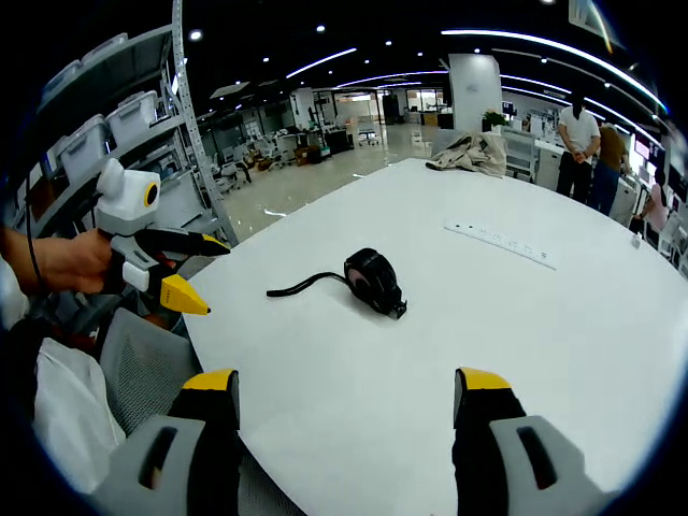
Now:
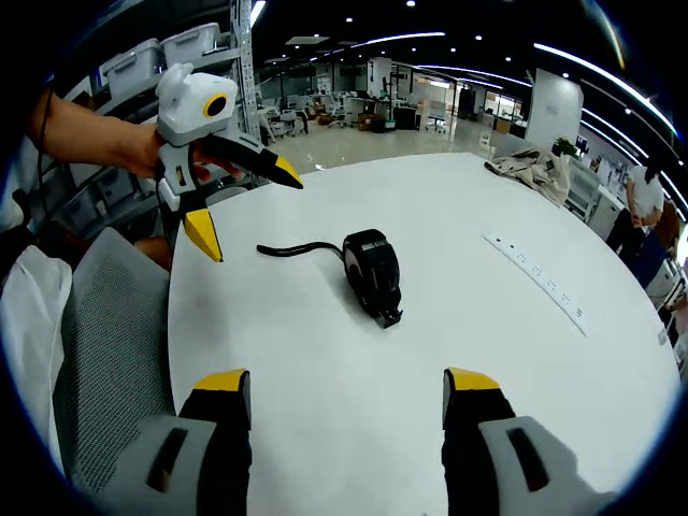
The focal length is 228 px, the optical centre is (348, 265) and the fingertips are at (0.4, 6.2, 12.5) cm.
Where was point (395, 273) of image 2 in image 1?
[391, 276]
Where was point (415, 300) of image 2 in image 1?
[411, 292]
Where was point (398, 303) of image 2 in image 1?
[400, 296]
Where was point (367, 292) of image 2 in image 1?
[376, 296]
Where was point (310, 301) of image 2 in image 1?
[332, 320]
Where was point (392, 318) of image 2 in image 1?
[401, 309]
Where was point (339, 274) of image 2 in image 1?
[345, 293]
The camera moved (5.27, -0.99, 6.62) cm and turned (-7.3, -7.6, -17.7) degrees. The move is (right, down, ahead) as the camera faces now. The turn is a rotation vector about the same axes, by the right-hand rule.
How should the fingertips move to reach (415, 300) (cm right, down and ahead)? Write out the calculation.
Match in image 1: (411, 292)
Lens distortion: small
Corrected for the turn = (411, 292) rotated by (7.3, 7.6, 17.7) degrees = (436, 287)
Shift in x = 436 - 415 = 21 px
Pixels from centre = 436 - 348 = 88 px
Depth = (focal length * move right - pixels from centre * move ahead) / shift = (228 * 5.27 - 88 * 6.62) / 21 = (1201.56 - 582.56) / 21 = 619 / 21 = 29.5 cm
Right of the camera ≈ 9.0 cm
Down from the camera ≈ 4.7 cm
From the fingertips = (right, down, depth) - fingertips = (9.0, 4.7, 29.5) - (0.4, 6.2, 12.5) = (8.6, -1.5, 17.0) cm
Between the fingers? no
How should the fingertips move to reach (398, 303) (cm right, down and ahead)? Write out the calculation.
Match in image 1: (400, 296)
Lens distortion: small
Corrected for the turn = (400, 296) rotated by (7.3, 7.6, 17.7) degrees = (424, 287)
Shift in x = 424 - 398 = 26 px
Pixels from centre = 424 - 348 = 76 px
Depth = (focal length * move right - pixels from centre * move ahead) / shift = (228 * 5.27 - 76 * 6.62) / 26 = (1201.56 - 503.12) / 26 = 698.44 / 26 = 26.9 cm
Right of the camera ≈ 6.0 cm
Down from the camera ≈ 4.6 cm
From the fingertips = (right, down, depth) - fingertips = (6.0, 4.6, 26.9) - (0.4, 6.2, 12.5) = (5.6, -1.6, 14.4) cm
Between the fingers? no
